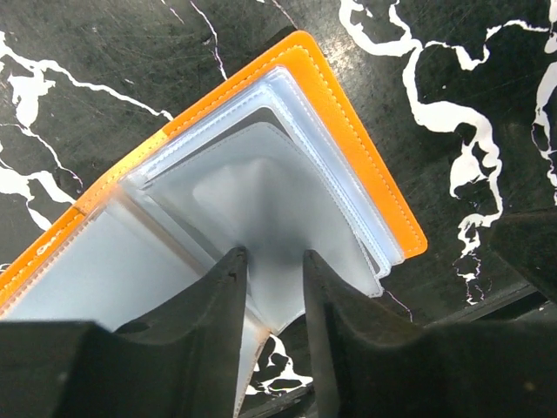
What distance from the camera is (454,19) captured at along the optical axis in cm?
12.3

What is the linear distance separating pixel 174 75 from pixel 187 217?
1.87 inches

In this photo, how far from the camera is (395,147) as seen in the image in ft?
0.47

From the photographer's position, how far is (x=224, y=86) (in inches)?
4.96

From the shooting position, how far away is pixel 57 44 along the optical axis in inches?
4.50

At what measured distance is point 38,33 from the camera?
0.11 meters

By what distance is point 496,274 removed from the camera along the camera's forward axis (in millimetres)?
185

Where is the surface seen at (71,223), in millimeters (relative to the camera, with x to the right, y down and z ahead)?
(-77, 5, 139)

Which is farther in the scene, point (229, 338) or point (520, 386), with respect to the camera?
point (229, 338)

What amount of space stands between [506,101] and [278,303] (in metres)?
0.12

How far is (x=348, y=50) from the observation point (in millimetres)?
125

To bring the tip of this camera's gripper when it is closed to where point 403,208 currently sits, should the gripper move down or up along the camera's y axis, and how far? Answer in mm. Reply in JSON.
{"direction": "up", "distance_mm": 19}

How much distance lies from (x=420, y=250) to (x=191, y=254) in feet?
0.32

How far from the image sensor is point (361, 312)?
84 millimetres

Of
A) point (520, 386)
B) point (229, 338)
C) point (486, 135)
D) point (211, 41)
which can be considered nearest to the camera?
point (520, 386)

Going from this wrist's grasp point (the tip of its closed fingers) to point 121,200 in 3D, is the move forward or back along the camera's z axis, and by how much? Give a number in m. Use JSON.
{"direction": "back", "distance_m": 0.023}

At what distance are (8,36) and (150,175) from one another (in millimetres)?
57

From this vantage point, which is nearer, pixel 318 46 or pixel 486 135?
pixel 318 46

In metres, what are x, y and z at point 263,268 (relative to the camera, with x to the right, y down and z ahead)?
(-0.006, 0.023, 0.145)

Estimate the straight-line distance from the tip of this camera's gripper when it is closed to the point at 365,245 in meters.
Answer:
0.04

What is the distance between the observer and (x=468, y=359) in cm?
3.1

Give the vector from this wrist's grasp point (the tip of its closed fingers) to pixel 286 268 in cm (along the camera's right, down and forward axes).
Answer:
(0.6, 0.4, -0.3)

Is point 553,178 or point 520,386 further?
point 553,178

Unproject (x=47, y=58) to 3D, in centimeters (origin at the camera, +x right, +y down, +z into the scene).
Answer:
(-7.2, -4.7, 11.6)

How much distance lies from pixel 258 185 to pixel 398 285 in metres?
0.09

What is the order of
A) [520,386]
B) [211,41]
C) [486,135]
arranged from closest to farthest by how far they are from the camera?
1. [520,386]
2. [211,41]
3. [486,135]

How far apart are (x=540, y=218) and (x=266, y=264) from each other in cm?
8.9
